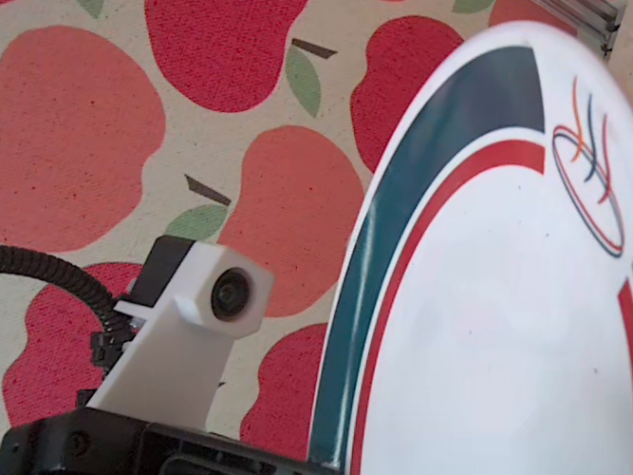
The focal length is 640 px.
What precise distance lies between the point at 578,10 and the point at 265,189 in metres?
0.430

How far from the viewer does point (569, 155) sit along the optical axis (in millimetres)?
109

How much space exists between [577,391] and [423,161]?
0.084 m

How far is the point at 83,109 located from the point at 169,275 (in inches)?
16.19

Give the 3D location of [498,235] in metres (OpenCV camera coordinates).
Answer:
(0.042, -0.001, 0.142)

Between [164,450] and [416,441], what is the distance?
0.107m

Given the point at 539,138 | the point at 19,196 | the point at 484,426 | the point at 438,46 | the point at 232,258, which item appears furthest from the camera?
the point at 438,46

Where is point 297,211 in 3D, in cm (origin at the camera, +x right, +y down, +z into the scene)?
(-1.1, -2.6, 70.8)

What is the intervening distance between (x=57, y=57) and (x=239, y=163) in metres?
0.167

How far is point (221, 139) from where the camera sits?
2.263 feet

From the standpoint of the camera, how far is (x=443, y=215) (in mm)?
170

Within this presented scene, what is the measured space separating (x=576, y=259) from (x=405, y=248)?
3.37 inches

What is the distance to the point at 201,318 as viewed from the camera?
0.935 feet

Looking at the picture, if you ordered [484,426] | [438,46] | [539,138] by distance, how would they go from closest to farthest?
[539,138] < [484,426] < [438,46]

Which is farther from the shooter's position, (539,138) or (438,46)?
(438,46)

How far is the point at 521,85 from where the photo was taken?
4.86 inches

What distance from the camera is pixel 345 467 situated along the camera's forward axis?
0.705 ft

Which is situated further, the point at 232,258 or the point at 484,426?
the point at 232,258

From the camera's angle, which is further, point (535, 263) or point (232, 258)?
point (232, 258)

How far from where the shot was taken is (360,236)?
217 millimetres

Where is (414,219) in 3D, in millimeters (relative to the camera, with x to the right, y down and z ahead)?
(29, -5, 186)

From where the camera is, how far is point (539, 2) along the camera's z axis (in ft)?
2.459

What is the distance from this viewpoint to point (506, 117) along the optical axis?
0.133 meters
